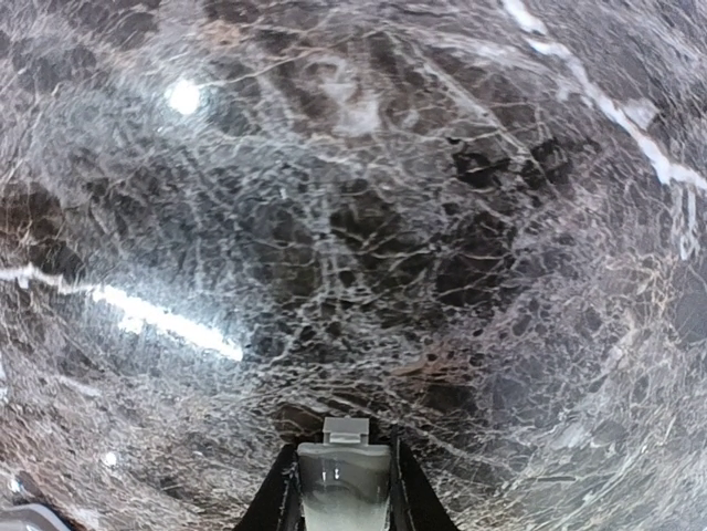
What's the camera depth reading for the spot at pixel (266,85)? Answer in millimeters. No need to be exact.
74
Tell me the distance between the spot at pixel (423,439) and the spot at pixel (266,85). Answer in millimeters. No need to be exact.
96
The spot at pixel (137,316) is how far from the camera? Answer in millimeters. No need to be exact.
86
